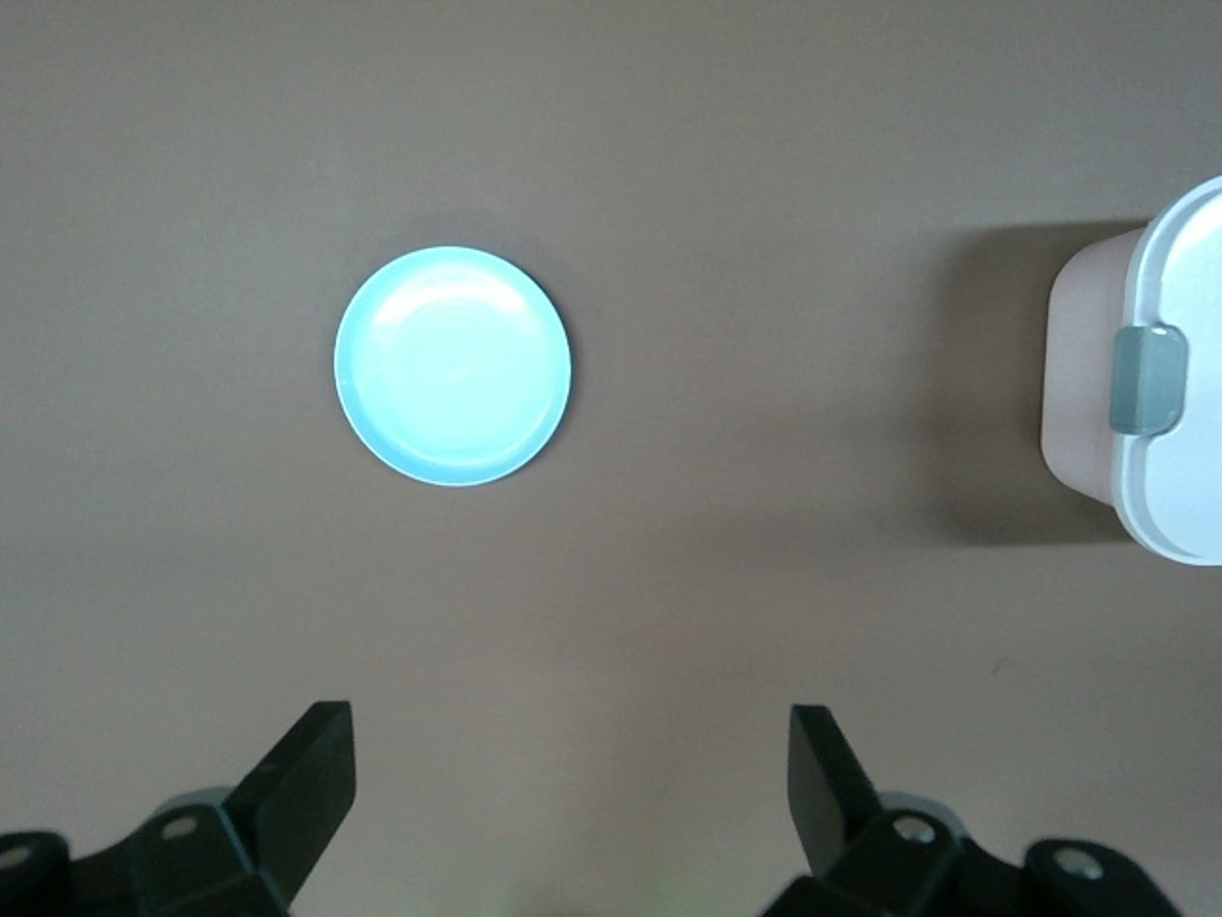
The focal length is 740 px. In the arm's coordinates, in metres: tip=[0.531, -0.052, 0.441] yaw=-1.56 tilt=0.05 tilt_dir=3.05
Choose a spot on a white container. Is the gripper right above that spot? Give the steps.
White container: at (1135, 310)
Going straight down, the gripper lands at: (607, 468)
Offset right in the image ~ 0.321 m
Offset up in the image ~ 0.110 m
Image right, in the arm's axes = (cos(yaw), sin(yaw)) = (cos(-1.56), sin(-1.56)) = (0.011, -1.000)
Image up, in the arm's axes = (-sin(yaw), cos(yaw)) = (1.000, 0.011)
Move = offset right * image right + offset up * image up = 0.321 * (0.011, -1.000) + 0.110 * (1.000, 0.011) = (0.114, -0.320) m
New position = tip + move = (0.531, -0.052) + (0.114, -0.320) = (0.645, -0.372) m
Length of the move = sqrt(0.114**2 + (-0.320)**2) = 0.340 m
Lined up (within 0.02 m)? 0.340 >= 0.02, so no
